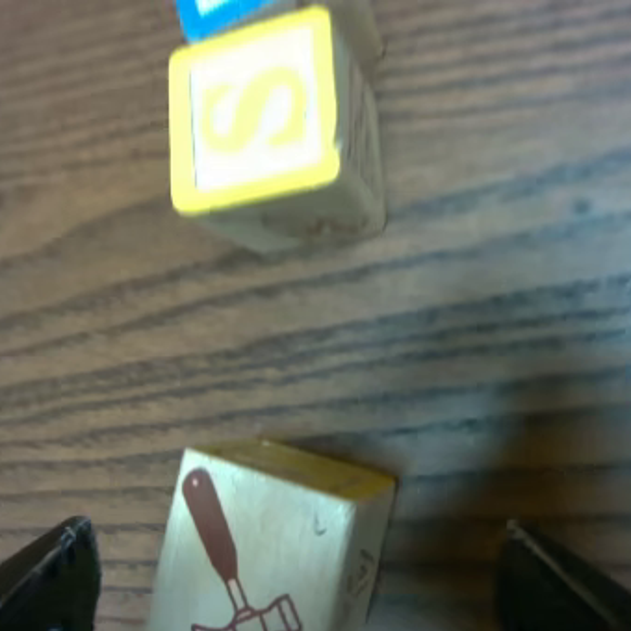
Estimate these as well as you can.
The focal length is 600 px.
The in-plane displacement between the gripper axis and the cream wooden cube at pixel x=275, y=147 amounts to 0 cm to the left and 6 cm up.
